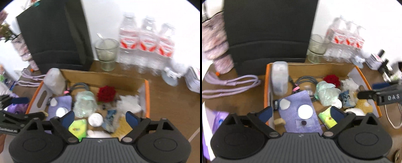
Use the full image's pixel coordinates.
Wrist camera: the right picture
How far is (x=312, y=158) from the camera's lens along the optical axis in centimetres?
3.8

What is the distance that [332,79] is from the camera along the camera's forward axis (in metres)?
0.31

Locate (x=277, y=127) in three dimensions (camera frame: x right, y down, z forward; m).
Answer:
(-0.062, 0.113, 0.219)

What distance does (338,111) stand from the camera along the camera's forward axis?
10.9 centimetres

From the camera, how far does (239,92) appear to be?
25.6 centimetres

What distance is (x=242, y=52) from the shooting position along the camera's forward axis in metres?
0.23

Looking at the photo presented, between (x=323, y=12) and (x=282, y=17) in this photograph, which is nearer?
(x=282, y=17)

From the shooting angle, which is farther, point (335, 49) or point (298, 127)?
point (335, 49)

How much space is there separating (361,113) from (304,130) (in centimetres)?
17.4

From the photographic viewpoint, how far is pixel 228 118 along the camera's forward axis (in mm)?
67

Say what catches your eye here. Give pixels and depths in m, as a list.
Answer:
- orange-edged cardboard box [320,69]: 0.307 m

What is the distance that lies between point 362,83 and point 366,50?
0.682 ft

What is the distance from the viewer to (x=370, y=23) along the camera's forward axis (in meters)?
0.29

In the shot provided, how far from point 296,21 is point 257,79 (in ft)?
0.71

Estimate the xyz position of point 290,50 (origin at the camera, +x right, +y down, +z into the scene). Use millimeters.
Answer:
(-35, -102, 271)

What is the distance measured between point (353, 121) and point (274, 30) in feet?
0.84

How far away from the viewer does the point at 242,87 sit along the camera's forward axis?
10.23 inches

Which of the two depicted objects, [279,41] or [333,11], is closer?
[279,41]
